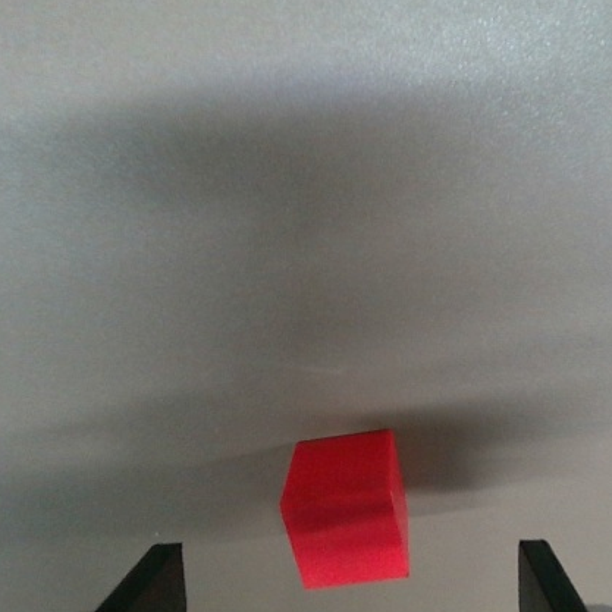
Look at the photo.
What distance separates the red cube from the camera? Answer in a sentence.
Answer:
It's about 17.4 centimetres away.
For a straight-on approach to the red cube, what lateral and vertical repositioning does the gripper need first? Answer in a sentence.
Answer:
Adjust 0.3 centimetres left and 0.6 centimetres up.
